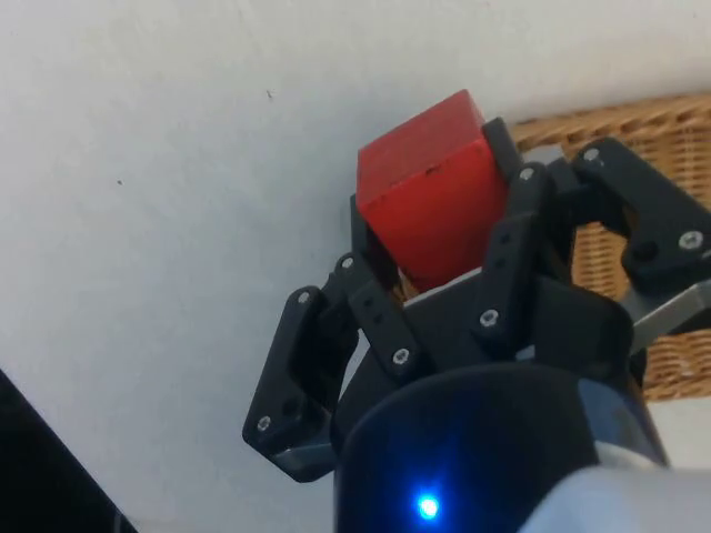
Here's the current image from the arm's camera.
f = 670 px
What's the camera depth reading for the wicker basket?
It's about 36.0 centimetres away.
